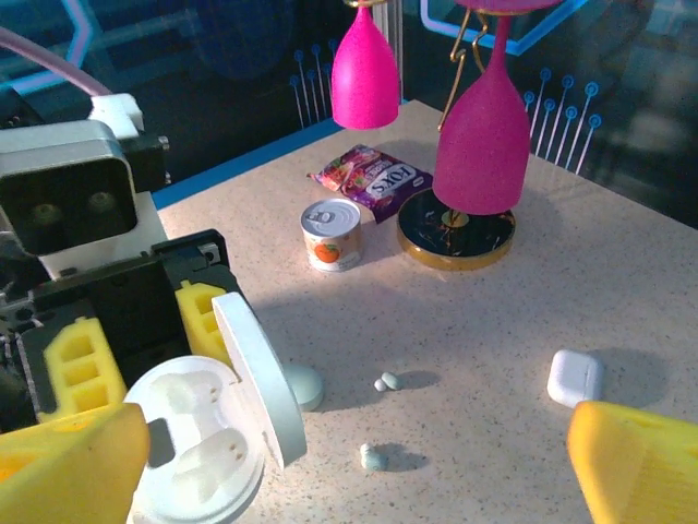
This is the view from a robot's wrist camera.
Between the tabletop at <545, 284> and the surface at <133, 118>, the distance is 18.3 in.
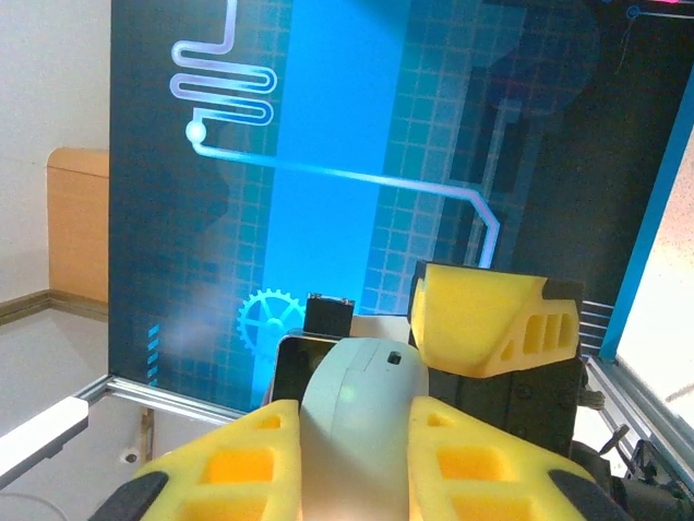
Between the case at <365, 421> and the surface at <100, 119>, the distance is 94.4 in.
